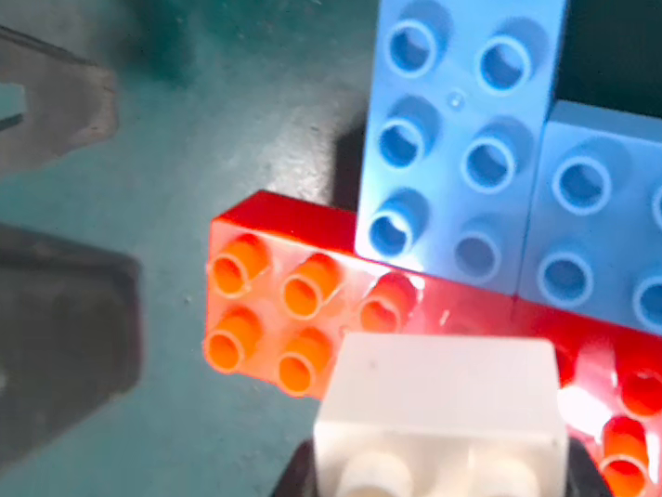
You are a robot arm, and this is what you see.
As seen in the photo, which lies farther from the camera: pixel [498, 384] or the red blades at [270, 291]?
The red blades at [270, 291]
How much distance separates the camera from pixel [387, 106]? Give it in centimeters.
11.6 cm
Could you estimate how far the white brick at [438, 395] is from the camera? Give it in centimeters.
8.4 cm
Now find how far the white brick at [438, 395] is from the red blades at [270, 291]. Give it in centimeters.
7.0 cm
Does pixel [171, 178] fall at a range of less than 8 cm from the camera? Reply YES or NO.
NO
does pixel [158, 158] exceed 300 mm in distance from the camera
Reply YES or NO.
NO
